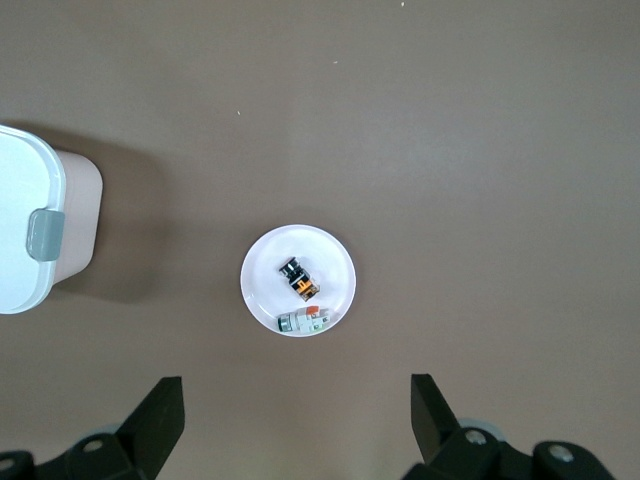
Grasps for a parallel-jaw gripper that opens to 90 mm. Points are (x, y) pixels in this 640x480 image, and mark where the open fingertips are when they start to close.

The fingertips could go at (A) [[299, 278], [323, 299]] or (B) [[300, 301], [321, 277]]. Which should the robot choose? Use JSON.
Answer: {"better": "B", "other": "finger_hits_object"}

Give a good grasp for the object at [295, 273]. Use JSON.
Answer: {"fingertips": [[289, 288], [312, 265]]}

